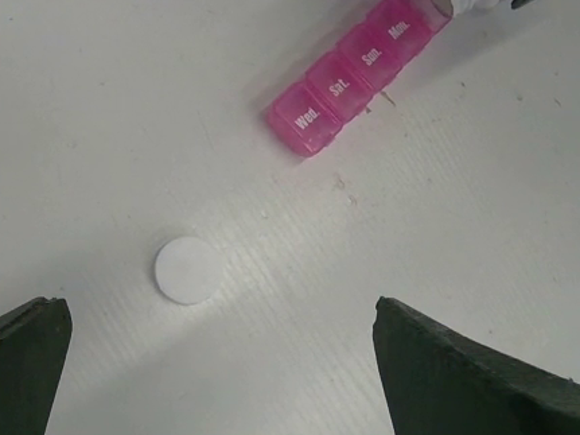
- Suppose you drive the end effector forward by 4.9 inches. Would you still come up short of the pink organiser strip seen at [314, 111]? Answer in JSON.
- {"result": true}
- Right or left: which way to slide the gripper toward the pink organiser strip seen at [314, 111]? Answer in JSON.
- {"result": "right"}
